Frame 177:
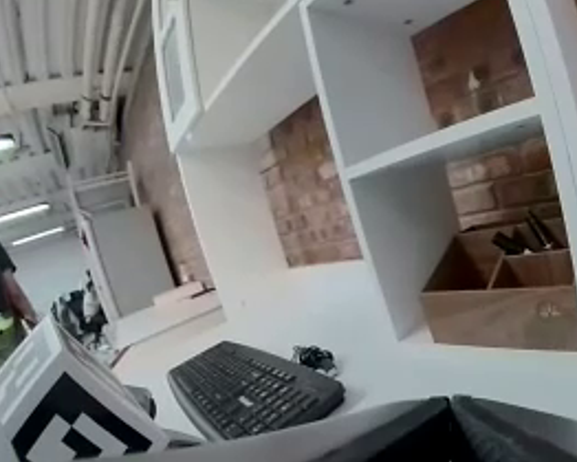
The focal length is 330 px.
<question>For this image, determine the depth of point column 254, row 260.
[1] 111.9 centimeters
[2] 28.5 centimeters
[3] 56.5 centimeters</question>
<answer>1</answer>
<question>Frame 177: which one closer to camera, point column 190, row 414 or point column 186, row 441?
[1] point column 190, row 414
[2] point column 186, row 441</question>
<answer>2</answer>
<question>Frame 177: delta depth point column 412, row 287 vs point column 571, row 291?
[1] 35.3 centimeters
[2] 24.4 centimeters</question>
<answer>2</answer>
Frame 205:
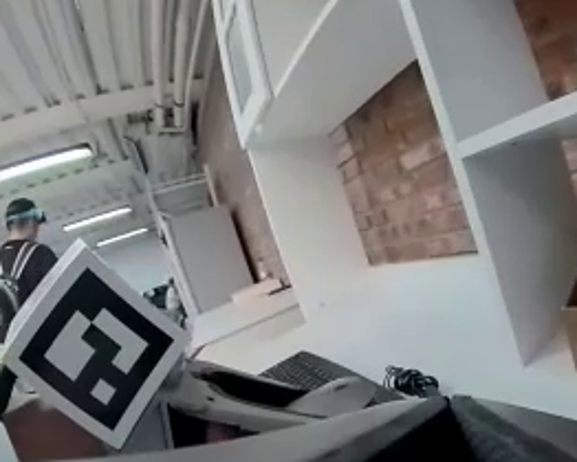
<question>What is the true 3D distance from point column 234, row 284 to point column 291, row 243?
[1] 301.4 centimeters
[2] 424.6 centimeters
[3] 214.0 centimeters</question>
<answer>3</answer>
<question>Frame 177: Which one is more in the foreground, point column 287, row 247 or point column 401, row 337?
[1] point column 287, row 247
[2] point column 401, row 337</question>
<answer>2</answer>
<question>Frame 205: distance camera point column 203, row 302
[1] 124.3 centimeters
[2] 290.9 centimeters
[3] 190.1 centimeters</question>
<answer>2</answer>
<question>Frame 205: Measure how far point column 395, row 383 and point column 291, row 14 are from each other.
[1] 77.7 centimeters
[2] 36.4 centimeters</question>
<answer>1</answer>
